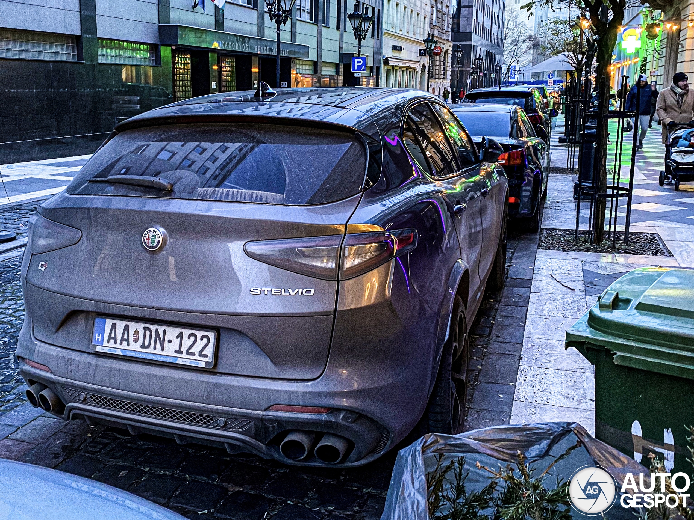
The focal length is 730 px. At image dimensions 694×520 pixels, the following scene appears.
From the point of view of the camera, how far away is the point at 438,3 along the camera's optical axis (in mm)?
71500

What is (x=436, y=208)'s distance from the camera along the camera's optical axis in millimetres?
3307

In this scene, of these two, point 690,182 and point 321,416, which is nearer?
point 321,416

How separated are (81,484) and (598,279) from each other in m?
5.53

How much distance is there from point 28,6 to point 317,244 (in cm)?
1675

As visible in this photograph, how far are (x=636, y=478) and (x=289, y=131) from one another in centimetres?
182

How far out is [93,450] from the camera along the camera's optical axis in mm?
3410

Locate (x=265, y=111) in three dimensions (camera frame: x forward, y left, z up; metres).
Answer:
(3.05, 0.34, 0.62)

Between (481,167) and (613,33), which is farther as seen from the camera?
(613,33)

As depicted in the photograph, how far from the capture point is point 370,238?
263 cm

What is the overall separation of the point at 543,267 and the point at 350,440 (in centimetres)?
485

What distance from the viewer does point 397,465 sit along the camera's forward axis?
1.85 metres

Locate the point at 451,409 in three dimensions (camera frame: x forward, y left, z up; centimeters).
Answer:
(326, -46, -67)

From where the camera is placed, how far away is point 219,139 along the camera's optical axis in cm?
296

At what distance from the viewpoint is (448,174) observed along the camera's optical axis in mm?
4039

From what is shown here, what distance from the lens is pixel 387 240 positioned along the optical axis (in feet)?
8.80

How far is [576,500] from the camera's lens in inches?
68.6

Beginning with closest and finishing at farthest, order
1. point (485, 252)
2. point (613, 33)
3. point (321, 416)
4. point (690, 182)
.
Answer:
point (321, 416) < point (485, 252) < point (613, 33) < point (690, 182)

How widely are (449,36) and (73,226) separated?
81059 mm

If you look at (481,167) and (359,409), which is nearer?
(359,409)

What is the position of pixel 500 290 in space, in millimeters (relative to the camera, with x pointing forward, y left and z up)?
(6309, -1320, -263)

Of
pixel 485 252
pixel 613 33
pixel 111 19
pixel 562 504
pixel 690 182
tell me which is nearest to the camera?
pixel 562 504

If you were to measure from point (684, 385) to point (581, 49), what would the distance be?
72.7ft
